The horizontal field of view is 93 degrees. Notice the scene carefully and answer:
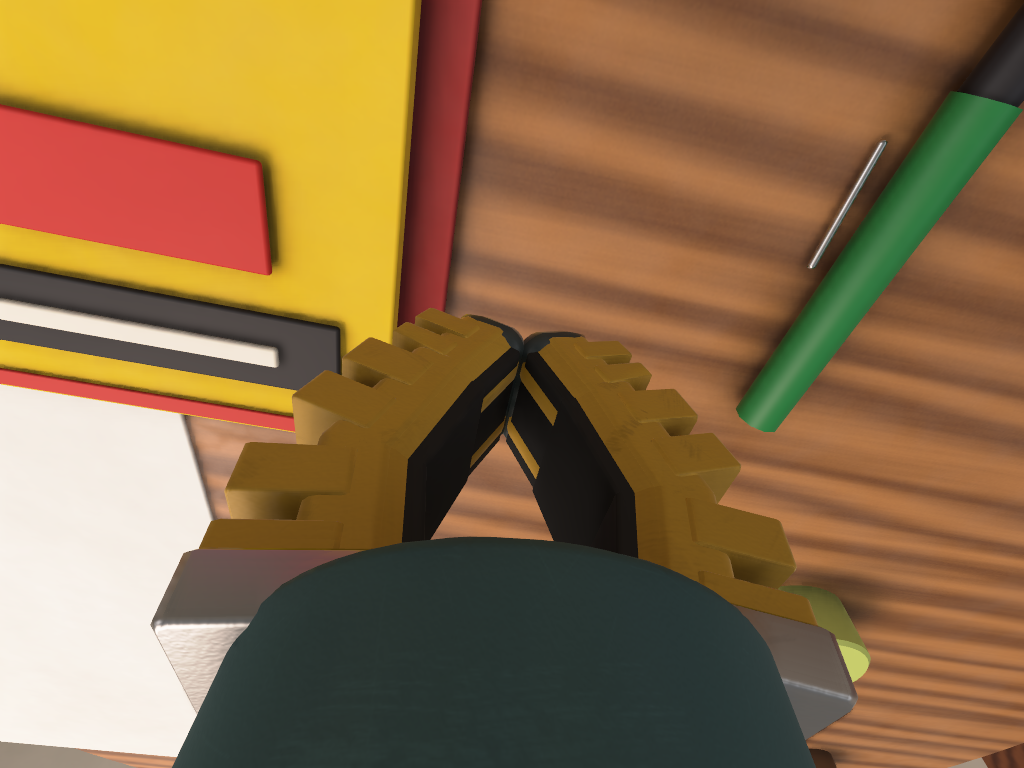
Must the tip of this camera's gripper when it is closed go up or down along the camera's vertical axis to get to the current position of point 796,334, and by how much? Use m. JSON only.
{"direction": "up", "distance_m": 0.030}

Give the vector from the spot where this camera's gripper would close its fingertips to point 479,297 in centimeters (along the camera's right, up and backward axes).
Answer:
(-1.8, 5.1, -14.4)

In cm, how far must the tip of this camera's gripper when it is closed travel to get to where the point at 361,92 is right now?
14.2

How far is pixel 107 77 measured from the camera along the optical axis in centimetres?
18.1

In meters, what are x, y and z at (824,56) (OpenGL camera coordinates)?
(0.126, 0.132, -0.195)

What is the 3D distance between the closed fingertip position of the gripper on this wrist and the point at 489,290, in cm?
15.2

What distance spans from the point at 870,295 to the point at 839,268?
1.9 centimetres

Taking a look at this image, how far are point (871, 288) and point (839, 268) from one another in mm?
17

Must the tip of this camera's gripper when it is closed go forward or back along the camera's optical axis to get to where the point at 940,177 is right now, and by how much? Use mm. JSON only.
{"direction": "forward", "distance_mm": 80}

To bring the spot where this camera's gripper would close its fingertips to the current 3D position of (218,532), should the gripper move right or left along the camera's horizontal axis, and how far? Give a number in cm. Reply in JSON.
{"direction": "left", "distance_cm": 3.6}

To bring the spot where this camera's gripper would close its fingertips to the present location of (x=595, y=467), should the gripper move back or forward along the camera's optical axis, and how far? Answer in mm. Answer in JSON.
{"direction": "back", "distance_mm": 32}

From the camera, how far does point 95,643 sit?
0.510 meters

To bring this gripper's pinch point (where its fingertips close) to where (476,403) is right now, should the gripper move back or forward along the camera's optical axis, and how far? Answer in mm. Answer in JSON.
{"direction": "back", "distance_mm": 24}

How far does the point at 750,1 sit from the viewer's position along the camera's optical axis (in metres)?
0.185

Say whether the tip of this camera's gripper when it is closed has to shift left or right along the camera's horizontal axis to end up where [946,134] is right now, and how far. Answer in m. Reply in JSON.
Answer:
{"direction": "right", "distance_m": 0.173}

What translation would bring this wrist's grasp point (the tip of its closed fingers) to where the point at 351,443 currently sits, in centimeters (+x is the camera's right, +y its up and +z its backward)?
(-2.5, -0.5, 4.4)

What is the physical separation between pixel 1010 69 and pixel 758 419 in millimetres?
174

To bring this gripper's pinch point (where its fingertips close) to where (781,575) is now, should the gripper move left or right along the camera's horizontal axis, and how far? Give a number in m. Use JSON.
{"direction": "right", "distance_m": 0.040}

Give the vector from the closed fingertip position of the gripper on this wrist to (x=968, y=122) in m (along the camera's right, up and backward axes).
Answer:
(0.177, 0.105, -0.069)

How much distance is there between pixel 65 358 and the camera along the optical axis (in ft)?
0.851
